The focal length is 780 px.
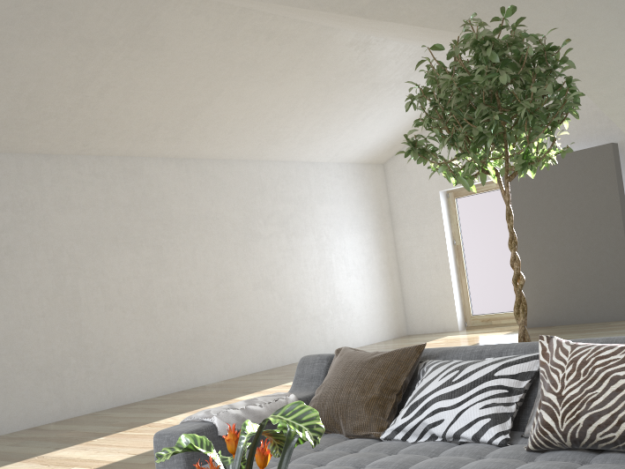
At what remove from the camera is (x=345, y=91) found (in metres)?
9.89

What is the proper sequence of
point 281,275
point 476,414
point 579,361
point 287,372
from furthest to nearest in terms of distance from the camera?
point 281,275 > point 287,372 > point 476,414 > point 579,361

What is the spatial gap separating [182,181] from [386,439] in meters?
7.32

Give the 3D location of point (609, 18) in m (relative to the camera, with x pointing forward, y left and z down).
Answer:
(6.22, -2.37, -1.72)

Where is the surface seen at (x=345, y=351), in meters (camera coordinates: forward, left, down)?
(3.29, -0.14, 0.50)

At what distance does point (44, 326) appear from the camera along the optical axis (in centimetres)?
818

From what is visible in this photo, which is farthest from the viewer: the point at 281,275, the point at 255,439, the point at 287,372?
the point at 281,275

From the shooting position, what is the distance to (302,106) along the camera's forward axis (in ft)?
32.1

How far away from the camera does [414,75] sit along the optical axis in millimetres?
10243

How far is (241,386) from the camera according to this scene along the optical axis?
28.6 feet

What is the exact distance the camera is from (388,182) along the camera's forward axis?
12555 millimetres

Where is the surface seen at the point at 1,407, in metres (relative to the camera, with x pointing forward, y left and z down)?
(7.74, 3.02, 1.69)

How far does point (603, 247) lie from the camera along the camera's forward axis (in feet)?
32.1

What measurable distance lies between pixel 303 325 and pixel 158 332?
235 centimetres

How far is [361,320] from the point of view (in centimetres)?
1167

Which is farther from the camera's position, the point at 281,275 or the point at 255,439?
the point at 281,275

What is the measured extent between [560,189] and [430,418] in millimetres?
8136

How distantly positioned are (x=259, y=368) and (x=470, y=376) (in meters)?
7.67

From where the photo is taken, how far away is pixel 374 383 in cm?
296

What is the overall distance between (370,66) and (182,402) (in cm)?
453

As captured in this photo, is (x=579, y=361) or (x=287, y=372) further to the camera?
(x=287, y=372)

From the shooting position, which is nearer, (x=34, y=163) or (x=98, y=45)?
(x=98, y=45)

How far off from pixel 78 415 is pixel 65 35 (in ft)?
12.5
